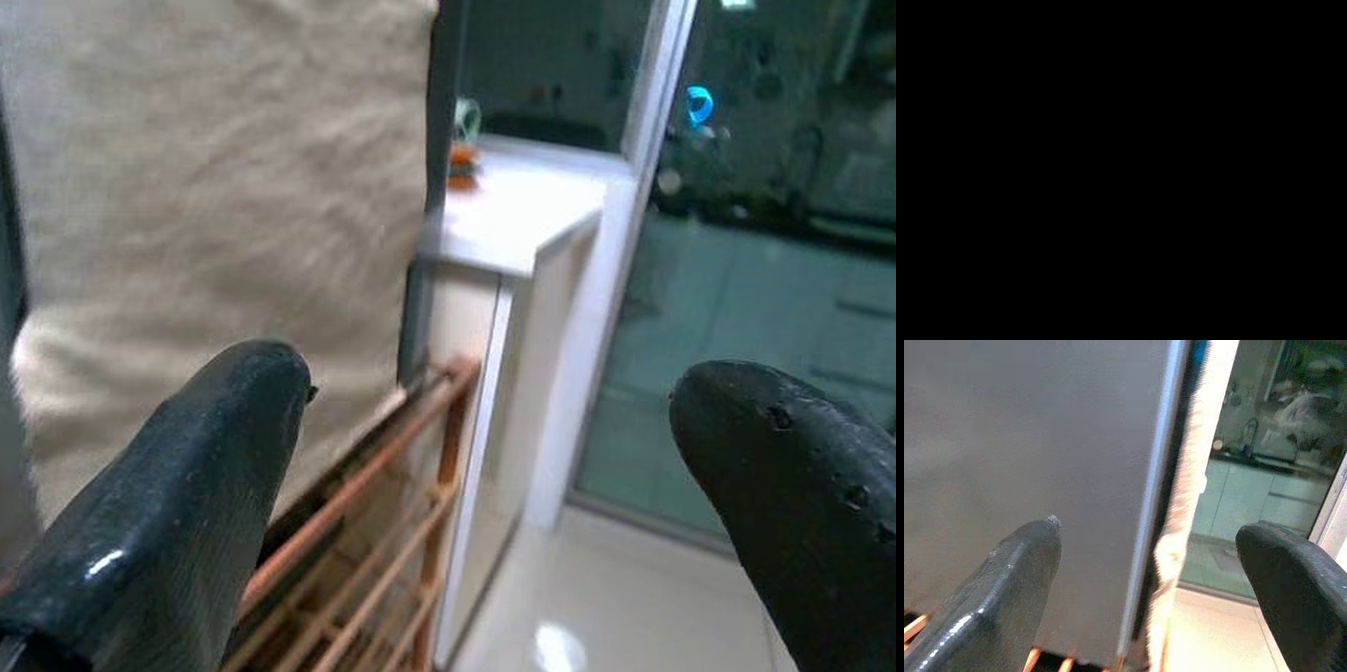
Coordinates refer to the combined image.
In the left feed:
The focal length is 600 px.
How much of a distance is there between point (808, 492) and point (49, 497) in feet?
1.005

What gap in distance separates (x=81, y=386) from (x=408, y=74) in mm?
305

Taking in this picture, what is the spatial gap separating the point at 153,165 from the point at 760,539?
0.877ft

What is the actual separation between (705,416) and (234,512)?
0.227 feet

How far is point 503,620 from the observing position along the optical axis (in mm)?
1054

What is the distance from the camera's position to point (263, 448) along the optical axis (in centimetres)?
8.3

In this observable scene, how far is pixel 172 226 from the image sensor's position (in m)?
0.274

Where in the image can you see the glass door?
(697,104)

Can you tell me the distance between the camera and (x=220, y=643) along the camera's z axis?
0.071 meters

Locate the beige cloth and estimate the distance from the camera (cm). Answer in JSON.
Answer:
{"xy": [224, 197], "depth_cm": 29.6}

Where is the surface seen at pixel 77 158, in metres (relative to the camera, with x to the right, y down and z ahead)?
(-0.149, -0.072, 0.233)

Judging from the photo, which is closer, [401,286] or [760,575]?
[760,575]

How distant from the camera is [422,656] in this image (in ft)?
2.876

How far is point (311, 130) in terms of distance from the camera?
0.342 metres

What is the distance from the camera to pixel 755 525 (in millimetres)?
82

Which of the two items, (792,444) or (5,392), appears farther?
(5,392)

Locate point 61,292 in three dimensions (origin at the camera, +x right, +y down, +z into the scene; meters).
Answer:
(-0.164, -0.019, 0.248)

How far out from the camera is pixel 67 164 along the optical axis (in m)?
0.232

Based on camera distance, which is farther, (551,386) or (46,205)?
(551,386)
